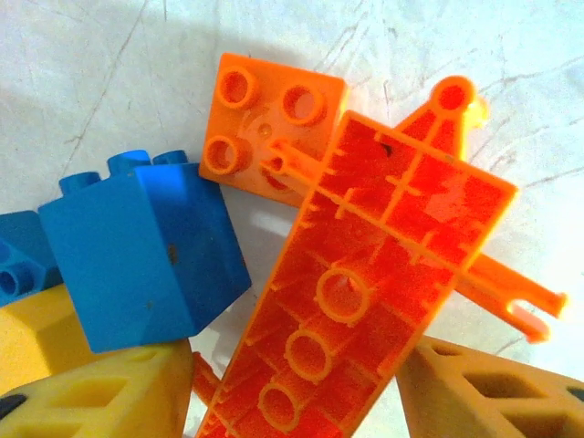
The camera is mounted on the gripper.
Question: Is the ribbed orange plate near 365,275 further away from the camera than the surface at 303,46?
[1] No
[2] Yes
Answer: 1

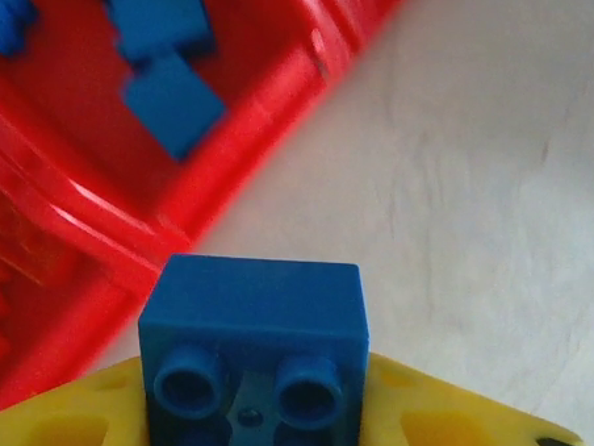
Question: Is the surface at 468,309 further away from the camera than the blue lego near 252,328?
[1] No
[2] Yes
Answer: 2

